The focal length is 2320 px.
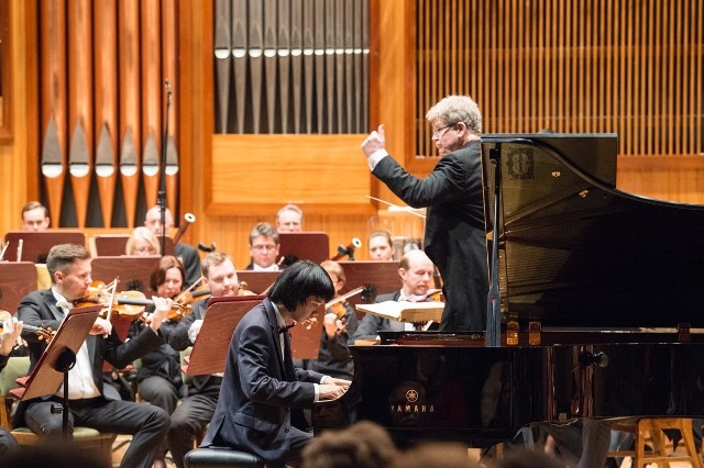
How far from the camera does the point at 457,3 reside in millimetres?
17891

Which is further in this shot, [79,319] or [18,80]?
[18,80]

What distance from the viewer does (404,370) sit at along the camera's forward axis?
22.9ft

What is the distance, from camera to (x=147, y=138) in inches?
699

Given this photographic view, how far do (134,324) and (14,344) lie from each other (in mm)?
1542

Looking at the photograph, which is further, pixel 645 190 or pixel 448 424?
pixel 645 190

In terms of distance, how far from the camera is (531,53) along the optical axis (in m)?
17.7

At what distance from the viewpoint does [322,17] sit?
17672mm

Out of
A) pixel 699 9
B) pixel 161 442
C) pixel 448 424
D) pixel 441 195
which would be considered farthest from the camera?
pixel 699 9

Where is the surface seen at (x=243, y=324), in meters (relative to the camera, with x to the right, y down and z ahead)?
(-0.36, 0.30, 7.75)

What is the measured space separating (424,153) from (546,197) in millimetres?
10653

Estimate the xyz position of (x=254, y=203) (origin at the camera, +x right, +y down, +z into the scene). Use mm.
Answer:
(-749, -233, 17828)

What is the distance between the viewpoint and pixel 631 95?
17625 mm

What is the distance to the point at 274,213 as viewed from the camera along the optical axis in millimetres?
17906

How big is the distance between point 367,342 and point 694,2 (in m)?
10.3

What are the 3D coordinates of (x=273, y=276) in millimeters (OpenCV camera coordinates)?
(-391, 211, 11531)

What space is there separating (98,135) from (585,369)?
11.0m

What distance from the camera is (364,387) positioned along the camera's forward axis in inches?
277

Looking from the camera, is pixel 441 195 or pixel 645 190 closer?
pixel 441 195

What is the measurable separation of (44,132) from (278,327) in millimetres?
10161

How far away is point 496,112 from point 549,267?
10.0 meters

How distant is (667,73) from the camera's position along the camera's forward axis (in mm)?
17547

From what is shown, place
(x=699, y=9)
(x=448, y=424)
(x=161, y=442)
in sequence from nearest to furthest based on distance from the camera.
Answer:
(x=448, y=424) < (x=161, y=442) < (x=699, y=9)
